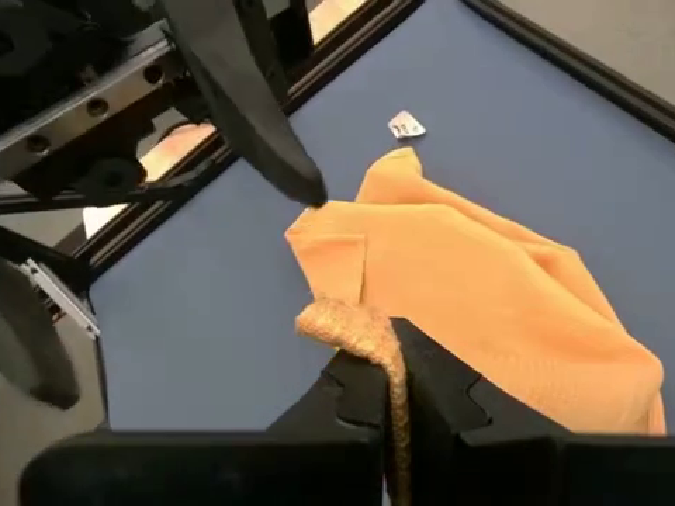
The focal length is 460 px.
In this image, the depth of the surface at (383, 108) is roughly 24.2 inches.
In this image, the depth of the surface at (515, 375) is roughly 16.1 inches.
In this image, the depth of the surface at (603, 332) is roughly 15.3 inches.
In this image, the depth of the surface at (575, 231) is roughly 17.2 inches.
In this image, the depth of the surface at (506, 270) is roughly 17.6 inches.
